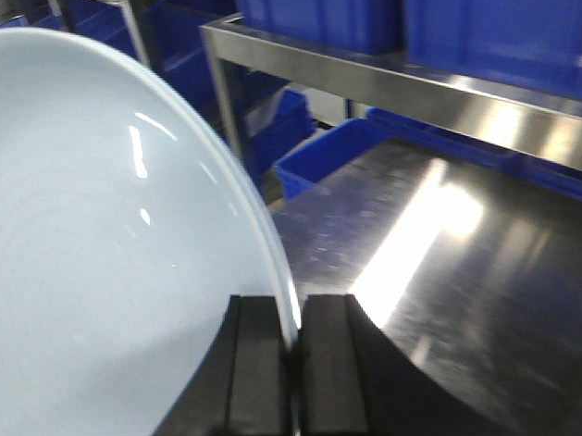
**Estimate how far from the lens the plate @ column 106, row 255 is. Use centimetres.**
I'd say 14.7 cm.

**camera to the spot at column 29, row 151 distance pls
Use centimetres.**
The depth is 14.4 cm.

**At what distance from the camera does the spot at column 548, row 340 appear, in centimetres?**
Looks like 38.7 cm.

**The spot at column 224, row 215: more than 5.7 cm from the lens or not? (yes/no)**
yes

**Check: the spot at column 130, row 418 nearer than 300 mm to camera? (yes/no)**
yes

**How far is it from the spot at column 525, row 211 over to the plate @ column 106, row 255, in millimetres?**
Looks like 488 mm.

